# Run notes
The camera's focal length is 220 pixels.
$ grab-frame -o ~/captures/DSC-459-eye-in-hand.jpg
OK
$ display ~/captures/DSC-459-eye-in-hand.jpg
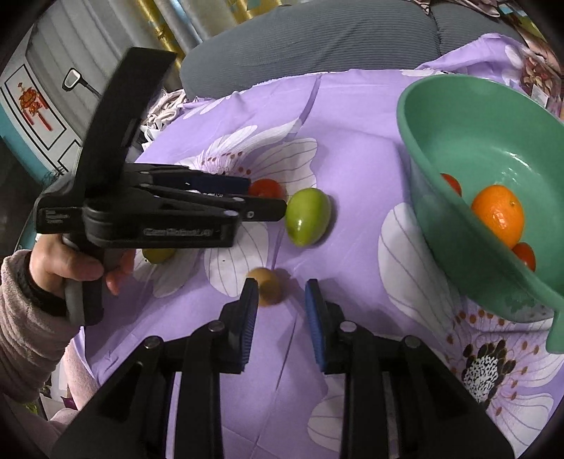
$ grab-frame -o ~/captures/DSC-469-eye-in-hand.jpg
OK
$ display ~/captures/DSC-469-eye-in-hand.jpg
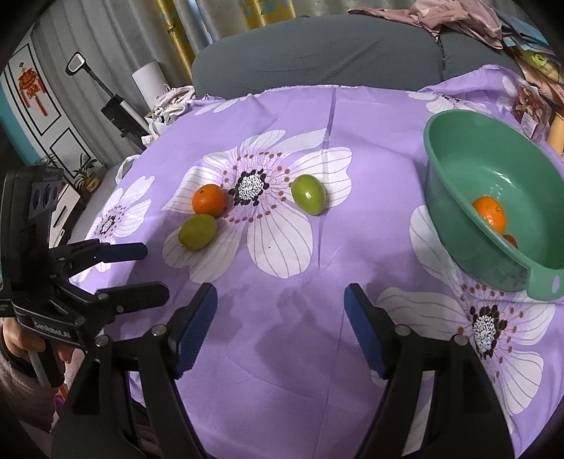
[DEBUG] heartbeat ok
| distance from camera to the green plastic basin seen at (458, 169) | 0.190 metres |
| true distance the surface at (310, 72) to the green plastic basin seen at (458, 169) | 0.452 metres |
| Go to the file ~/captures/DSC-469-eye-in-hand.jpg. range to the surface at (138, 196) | 0.338 metres |
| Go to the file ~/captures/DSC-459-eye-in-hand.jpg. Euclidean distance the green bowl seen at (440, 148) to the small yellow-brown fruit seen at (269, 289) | 0.187 metres |
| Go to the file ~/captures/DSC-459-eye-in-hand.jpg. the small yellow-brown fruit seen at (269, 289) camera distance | 0.134 metres |
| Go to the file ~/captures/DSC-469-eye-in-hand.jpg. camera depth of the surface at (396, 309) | 0.118 metres |
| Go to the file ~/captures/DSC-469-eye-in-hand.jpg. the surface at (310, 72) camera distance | 0.453 metres |
